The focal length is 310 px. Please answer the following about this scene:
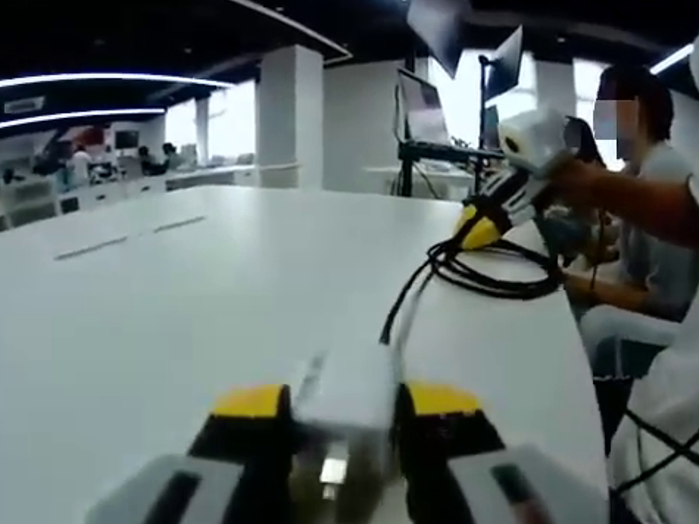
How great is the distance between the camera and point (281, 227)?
1.587ft

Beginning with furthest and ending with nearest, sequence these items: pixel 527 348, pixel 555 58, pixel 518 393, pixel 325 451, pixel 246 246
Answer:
1. pixel 555 58
2. pixel 246 246
3. pixel 527 348
4. pixel 518 393
5. pixel 325 451

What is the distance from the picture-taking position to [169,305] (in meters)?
0.23

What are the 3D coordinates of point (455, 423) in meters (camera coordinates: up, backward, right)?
(-0.049, -0.080, 0.032)

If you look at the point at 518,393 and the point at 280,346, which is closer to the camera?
the point at 518,393

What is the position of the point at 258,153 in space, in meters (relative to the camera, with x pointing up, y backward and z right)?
(1.684, -4.503, -1.428)

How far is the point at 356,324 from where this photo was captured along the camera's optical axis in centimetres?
21.5

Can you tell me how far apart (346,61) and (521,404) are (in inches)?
229.83

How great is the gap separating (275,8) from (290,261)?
3.89m

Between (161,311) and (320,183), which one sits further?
(320,183)

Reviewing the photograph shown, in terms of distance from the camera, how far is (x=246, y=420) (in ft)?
0.27

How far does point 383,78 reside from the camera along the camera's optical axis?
14.944ft

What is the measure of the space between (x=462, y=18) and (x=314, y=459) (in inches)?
54.40

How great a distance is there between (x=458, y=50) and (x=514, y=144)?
1.03 metres

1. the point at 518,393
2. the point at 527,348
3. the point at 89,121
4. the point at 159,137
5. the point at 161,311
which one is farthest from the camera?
the point at 159,137

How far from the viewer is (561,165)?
29.4 centimetres

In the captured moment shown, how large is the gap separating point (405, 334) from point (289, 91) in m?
4.66

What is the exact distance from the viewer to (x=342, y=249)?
0.38 meters

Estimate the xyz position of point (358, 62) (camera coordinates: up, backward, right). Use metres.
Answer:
(3.475, -4.623, 0.181)

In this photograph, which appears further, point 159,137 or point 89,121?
point 159,137

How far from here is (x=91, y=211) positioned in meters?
0.68

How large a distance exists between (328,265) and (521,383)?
22.5cm

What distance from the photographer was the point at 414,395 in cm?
9.7
